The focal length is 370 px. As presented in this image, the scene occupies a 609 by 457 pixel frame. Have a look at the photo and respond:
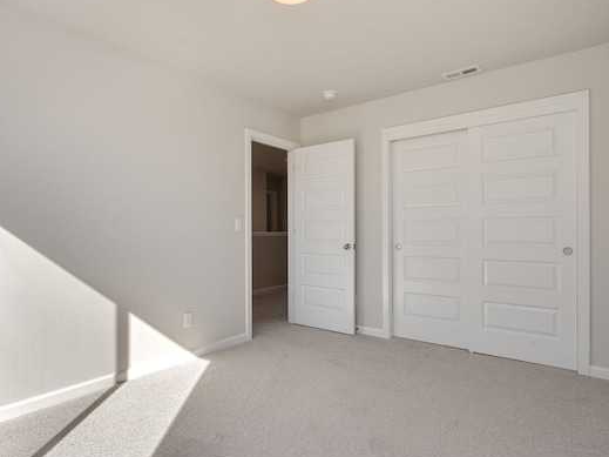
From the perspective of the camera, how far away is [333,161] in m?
4.20

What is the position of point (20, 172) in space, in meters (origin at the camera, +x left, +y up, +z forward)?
(1.77, 0.35, 2.27)

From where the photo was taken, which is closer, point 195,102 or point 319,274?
point 195,102

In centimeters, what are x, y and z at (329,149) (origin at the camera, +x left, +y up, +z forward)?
(-27, 88, 423)

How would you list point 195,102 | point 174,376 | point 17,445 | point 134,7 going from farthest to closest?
point 195,102 > point 174,376 > point 134,7 > point 17,445

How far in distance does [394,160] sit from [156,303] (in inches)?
108

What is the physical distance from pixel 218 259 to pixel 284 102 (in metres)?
1.83

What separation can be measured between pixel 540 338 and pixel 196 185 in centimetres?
325

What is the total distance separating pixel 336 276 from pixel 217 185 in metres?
1.64

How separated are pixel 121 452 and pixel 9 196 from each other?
64.4 inches

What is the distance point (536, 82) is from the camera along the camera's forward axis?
3.20 meters

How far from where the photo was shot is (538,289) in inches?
127

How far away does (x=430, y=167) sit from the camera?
12.5ft

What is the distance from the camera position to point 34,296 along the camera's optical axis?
2317mm

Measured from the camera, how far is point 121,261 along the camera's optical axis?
9.18 feet

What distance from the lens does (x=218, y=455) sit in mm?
1843

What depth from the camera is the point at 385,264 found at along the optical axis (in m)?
3.98

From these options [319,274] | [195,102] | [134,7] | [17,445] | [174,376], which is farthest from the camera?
[319,274]

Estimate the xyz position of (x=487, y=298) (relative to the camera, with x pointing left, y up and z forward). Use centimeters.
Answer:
(-165, -64, 344)

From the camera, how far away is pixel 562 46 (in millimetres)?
2955

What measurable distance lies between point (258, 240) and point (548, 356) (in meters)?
4.76

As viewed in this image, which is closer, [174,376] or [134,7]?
[134,7]

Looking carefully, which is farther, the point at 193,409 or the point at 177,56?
the point at 177,56
